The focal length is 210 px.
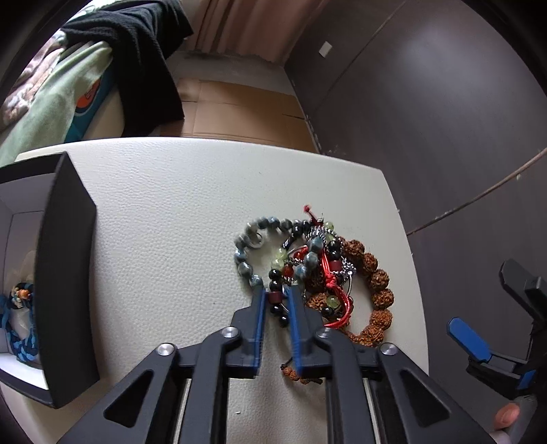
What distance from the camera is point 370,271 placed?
155mm

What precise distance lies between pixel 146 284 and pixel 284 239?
0.321 feet

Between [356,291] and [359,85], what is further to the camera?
[359,85]

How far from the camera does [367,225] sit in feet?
0.618

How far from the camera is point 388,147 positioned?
1.820 ft

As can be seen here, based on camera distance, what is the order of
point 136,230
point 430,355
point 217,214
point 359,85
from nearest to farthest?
point 136,230
point 217,214
point 430,355
point 359,85

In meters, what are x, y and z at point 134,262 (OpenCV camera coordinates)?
(-0.084, 0.015, 0.106)

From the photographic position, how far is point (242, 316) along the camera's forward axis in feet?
0.292

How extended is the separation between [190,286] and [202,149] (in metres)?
0.106

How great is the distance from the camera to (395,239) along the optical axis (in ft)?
0.651

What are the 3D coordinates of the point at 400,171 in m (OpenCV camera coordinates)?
(0.376, -0.198, 0.528)

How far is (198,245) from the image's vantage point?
0.126 meters

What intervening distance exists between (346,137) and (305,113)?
0.372m

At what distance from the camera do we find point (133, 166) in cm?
12.3

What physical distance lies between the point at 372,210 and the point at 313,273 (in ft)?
0.395

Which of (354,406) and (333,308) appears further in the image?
(333,308)

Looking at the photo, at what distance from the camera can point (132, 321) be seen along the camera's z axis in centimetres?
9.3

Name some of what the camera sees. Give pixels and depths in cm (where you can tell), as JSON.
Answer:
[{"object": "red cord", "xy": [330, 282]}, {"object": "brown knobbly seed bracelet", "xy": [379, 293]}, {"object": "white tabletop", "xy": [171, 221], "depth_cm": 12.3}, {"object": "black box", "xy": [64, 272]}, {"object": "grey-blue stone bracelet", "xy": [244, 239]}, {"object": "blue braided bracelet", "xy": [20, 328]}]
